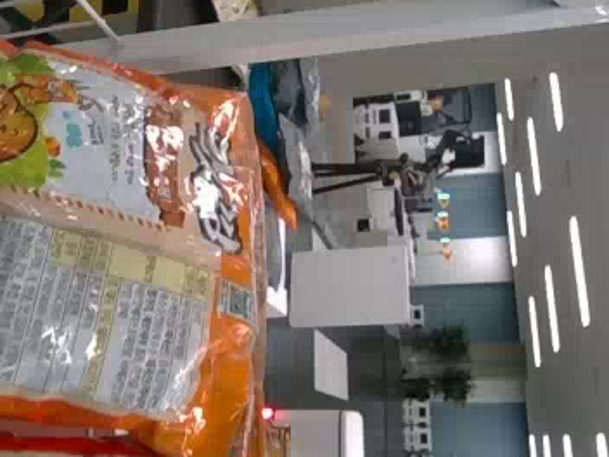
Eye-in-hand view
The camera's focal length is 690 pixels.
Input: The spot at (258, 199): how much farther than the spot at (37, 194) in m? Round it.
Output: Around 0.08 m, I think.
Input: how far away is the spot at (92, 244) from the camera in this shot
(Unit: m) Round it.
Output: The depth is 0.23 m.
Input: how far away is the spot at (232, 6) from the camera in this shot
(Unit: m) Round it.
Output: The spot at (232, 6) sits about 1.32 m away.
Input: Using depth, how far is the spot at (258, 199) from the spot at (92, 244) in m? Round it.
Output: Best guess: 0.09 m.
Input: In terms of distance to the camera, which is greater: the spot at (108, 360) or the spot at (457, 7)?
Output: The spot at (457, 7) is the farther one.
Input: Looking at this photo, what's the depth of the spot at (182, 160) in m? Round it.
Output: Roughly 0.26 m from the viewpoint.
